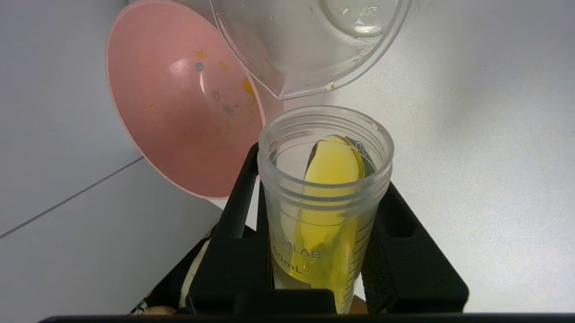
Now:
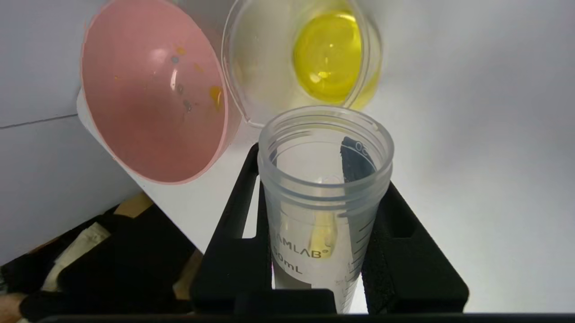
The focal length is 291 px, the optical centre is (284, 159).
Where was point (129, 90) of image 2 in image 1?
[168, 115]
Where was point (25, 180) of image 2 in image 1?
[125, 229]
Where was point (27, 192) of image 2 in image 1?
[131, 239]
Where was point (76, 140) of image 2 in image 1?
[152, 180]
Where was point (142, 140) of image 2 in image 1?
[196, 161]
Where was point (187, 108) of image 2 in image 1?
[229, 113]
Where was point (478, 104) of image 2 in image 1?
out of view
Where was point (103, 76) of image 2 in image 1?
[139, 110]
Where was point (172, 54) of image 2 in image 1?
[194, 61]
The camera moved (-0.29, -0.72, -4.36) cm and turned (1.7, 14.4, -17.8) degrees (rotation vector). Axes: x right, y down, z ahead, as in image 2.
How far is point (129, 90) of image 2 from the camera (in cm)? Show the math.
Same point in image 1: (168, 115)
Lens distortion: small
With the camera's turn undone = (168, 115) rotated by (-1.7, -14.4, 17.8) degrees = (96, 68)
Parallax in x = 96 - 129 = -33 px
Pixels from centre = 96 - 284 = -188 px
Depth = (focal length · move right - pixels from centre · move ahead) / parallax = (291 · (-0.29) - (-188) · (-4.36)) / (-33) = (-84.39 - 819.68) / (-33) = -904.07 / (-33) = 27.4 cm
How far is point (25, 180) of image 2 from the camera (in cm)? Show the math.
Same point in image 1: (125, 229)
Lens distortion: small
With the camera's turn undone = (125, 229) rotated by (-1.7, -14.4, 17.8) degrees = (-8, 177)
Parallax in x = -8 - 25 = -33 px
Pixels from centre = -8 - 284 = -292 px
Depth = (focal length · move right - pixels from centre · move ahead) / parallax = (291 · (-0.29) - (-292) · (-4.36)) / (-33) = (-84.39 - 1273.12) / (-33) = -1357.51 / (-33) = 41.1 cm
